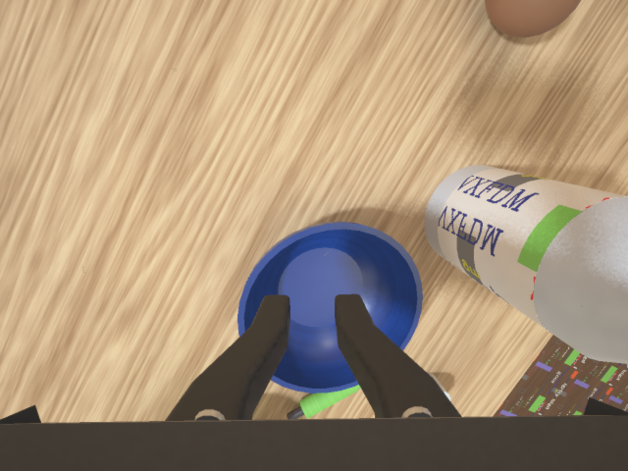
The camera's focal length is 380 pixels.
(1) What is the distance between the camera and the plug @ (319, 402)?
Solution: 8.9 inches.
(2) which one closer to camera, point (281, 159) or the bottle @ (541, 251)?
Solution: The bottle @ (541, 251).
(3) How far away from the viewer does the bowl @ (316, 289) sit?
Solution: 8.2 inches.
